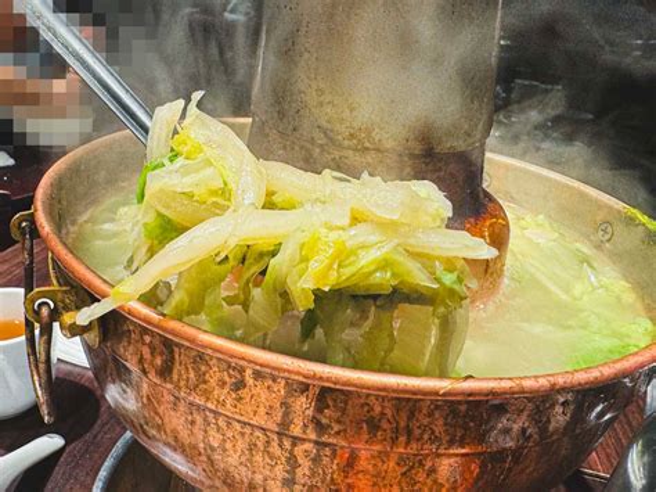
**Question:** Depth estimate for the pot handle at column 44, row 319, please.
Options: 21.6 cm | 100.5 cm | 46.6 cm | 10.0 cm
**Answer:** 46.6 cm

